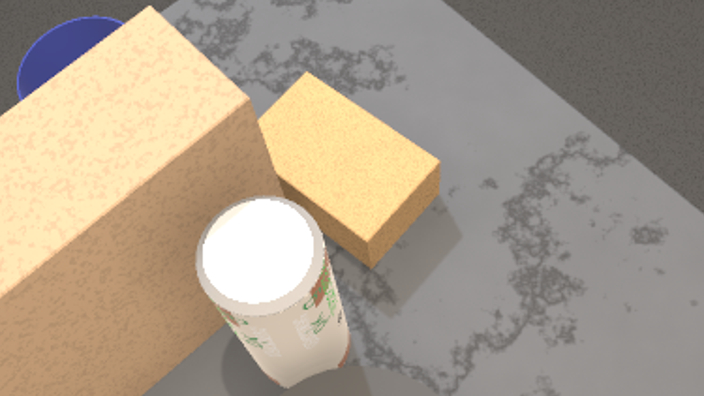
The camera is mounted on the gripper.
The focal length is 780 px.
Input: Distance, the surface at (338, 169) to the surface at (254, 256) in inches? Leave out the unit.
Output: 5.2
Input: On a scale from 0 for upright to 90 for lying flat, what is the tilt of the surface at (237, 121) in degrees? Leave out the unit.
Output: 1
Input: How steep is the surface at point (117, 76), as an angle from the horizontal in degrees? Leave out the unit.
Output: 0
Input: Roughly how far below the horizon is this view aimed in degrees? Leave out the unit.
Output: 63
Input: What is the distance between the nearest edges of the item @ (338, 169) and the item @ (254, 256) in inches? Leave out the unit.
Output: 1.2
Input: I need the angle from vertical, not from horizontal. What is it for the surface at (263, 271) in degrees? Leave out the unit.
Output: 90
